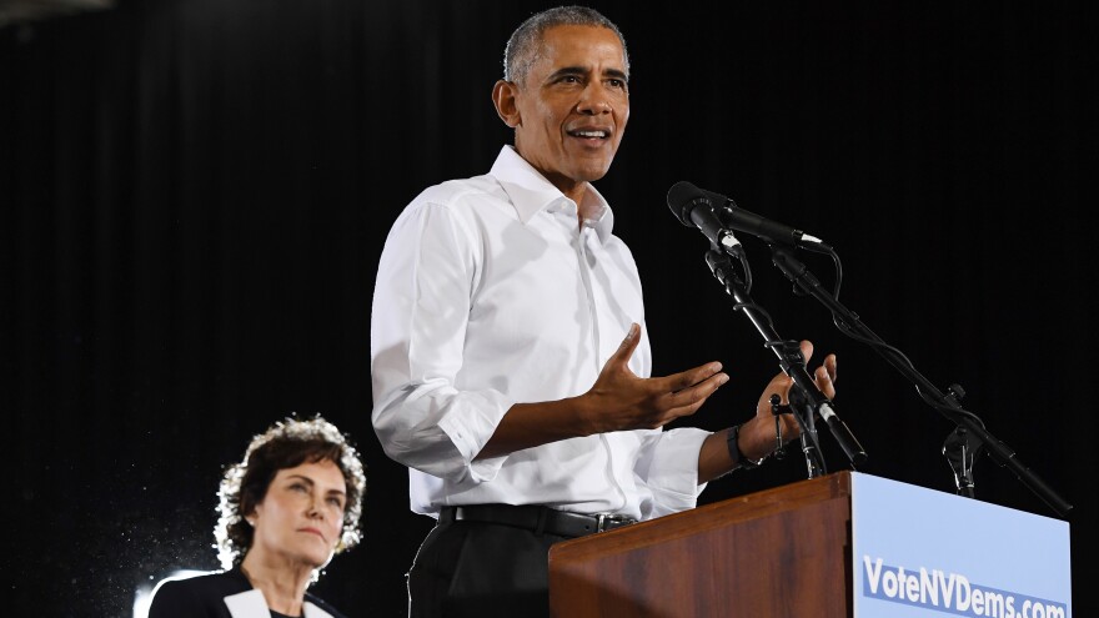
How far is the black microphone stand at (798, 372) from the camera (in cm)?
917.5
